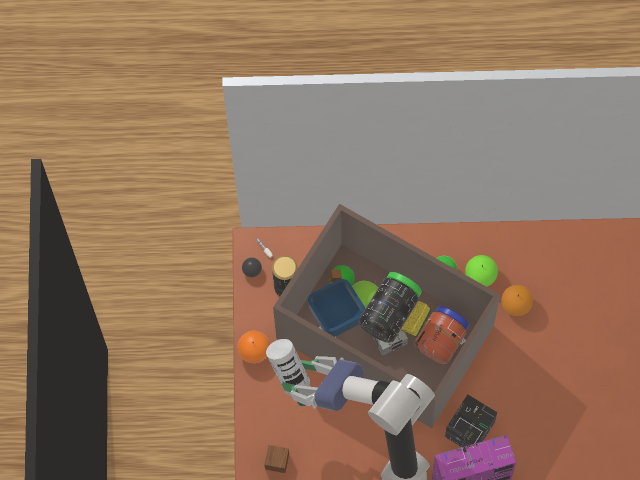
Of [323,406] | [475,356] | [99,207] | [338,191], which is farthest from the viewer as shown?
[99,207]

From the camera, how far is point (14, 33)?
619.7 centimetres

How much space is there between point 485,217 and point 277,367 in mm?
1250

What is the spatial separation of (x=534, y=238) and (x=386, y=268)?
0.33m

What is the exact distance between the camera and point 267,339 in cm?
488.9

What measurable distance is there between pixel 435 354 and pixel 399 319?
6.12 inches

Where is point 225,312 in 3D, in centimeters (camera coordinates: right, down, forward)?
(-24.0, 18.4, 593.9)

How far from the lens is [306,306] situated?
16.258 feet

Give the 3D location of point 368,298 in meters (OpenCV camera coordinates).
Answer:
(0.101, 0.122, 4.887)

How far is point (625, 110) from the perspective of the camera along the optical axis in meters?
5.12

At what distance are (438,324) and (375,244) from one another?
0.694 ft

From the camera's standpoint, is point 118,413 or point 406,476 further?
point 118,413

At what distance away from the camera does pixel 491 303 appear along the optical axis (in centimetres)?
472.6

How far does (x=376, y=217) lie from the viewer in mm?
5747

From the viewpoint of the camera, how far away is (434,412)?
15.602 ft

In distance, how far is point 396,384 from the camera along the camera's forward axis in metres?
4.35

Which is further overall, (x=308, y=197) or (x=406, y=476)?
(x=308, y=197)

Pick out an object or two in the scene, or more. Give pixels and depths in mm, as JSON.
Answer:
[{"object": "block", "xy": [276, 459], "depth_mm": 4808}, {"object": "jar", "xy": [390, 307], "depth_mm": 4721}]
